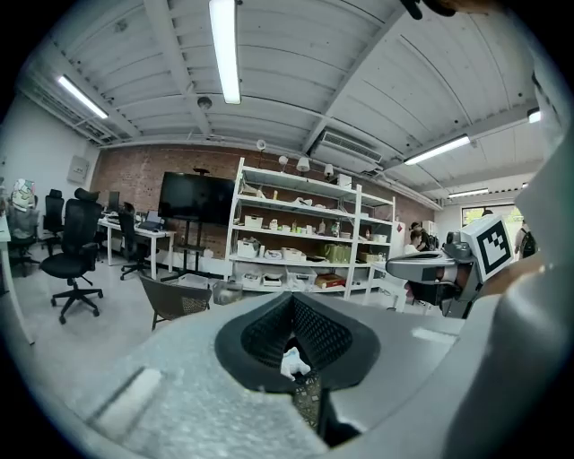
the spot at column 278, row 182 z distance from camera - 2.3 meters
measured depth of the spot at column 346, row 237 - 2.2 meters
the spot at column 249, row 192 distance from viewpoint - 1.9 meters
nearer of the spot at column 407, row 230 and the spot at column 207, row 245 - the spot at column 207, row 245
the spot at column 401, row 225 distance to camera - 2.5 meters
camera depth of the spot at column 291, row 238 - 2.6 meters
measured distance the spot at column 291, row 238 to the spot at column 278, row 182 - 1.1 meters
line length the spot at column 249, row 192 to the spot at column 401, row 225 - 3.2 meters
